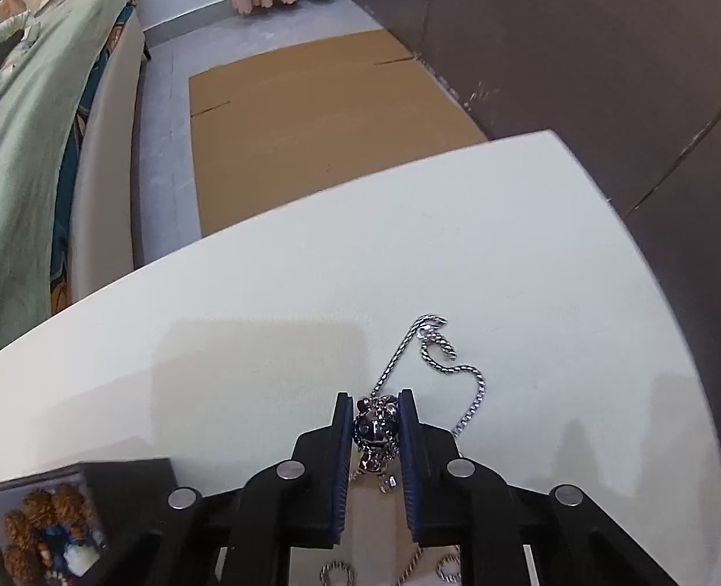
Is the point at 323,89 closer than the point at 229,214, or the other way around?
the point at 229,214

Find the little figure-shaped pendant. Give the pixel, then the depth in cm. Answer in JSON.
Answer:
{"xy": [373, 434], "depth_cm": 11.9}

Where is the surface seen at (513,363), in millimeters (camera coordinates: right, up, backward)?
(66, -30, -141)

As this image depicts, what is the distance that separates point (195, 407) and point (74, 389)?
0.077 m

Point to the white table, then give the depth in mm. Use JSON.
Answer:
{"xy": [268, 347], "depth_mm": 145}

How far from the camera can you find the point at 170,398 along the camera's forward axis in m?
0.136

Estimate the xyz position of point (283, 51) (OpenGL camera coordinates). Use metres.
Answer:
(-0.256, 0.791, -0.948)

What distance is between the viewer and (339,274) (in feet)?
0.515

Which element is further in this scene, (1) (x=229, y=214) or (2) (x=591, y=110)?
(1) (x=229, y=214)

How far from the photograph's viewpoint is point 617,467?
12.0 cm

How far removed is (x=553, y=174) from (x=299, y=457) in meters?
0.195

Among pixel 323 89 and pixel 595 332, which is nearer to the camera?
pixel 595 332

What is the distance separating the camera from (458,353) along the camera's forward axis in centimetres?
14.4

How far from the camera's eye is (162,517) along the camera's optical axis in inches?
2.09

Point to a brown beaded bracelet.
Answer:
[40,523]

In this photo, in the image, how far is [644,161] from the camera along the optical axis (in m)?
0.397

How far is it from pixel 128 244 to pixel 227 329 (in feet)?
1.797

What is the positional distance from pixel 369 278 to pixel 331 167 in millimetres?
654

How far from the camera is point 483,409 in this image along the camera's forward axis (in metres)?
0.135

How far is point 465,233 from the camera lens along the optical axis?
0.538ft
